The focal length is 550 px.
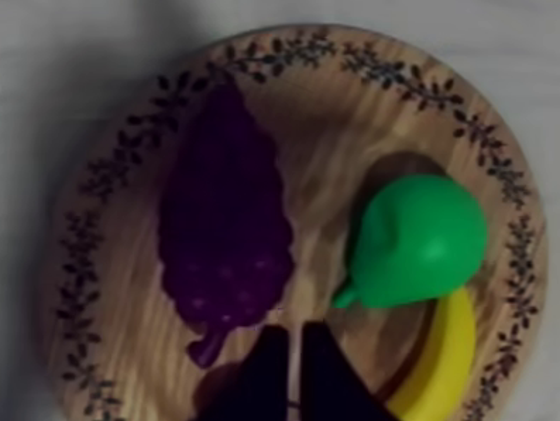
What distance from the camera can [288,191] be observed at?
0.939ft

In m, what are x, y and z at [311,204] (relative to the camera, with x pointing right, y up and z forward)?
(0.016, 0.003, 0.290)

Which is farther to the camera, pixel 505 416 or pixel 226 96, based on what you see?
pixel 505 416

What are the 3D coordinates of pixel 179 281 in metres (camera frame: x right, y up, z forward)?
(-0.044, -0.031, 0.238)

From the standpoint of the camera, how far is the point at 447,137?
29.9cm

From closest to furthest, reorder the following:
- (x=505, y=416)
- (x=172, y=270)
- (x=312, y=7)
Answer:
(x=172, y=270) < (x=312, y=7) < (x=505, y=416)

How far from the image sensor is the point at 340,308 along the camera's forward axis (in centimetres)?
30.1

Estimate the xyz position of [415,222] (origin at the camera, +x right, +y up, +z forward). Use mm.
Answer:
(63, -6, 253)

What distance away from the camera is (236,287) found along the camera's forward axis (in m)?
0.24

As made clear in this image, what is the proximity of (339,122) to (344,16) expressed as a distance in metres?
0.06

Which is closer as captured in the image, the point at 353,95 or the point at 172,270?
the point at 172,270

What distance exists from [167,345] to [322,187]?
11.7 cm

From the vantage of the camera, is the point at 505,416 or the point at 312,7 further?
the point at 505,416

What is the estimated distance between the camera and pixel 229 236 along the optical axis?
237 millimetres

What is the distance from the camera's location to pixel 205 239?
235mm

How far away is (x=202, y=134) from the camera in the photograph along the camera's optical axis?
245 mm

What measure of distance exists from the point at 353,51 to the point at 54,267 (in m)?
0.19

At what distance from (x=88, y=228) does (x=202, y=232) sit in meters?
0.06

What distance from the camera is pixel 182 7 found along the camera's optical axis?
25.7cm

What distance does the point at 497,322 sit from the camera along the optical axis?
0.32 metres

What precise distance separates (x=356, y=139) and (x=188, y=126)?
3.50 inches

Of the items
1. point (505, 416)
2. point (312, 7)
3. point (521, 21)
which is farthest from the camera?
point (505, 416)

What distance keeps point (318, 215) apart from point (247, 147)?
0.218 feet
